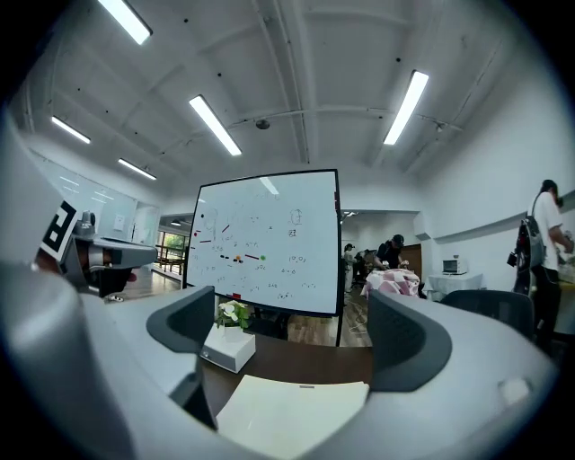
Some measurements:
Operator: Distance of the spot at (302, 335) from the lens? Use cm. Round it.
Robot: About 174cm.
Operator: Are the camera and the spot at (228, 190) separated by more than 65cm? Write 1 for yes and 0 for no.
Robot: 1
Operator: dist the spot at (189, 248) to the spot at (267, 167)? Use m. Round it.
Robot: It comes to 3.03m.
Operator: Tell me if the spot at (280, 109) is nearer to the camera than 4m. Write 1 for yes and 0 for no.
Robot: 1
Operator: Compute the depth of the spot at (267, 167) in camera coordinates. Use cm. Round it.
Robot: The camera is 346cm from the spot at (267, 167).
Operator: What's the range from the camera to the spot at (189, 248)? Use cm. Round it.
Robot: The camera is 103cm from the spot at (189, 248).
